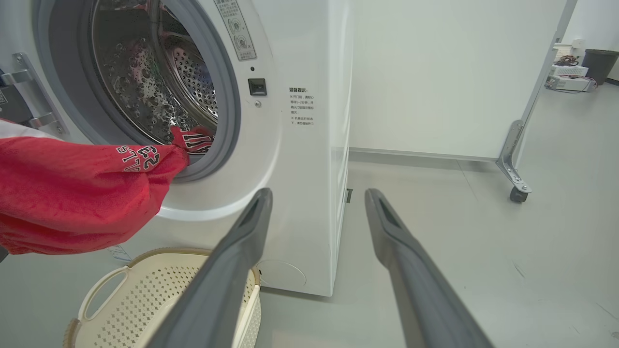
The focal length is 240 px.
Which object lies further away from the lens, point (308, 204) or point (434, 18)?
point (434, 18)

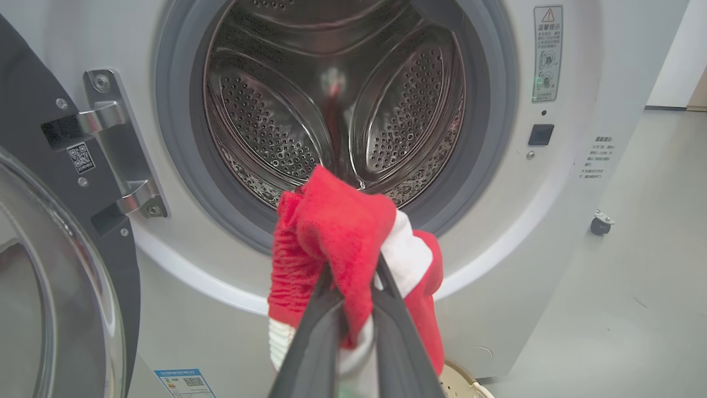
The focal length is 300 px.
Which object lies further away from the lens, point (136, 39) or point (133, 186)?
point (133, 186)

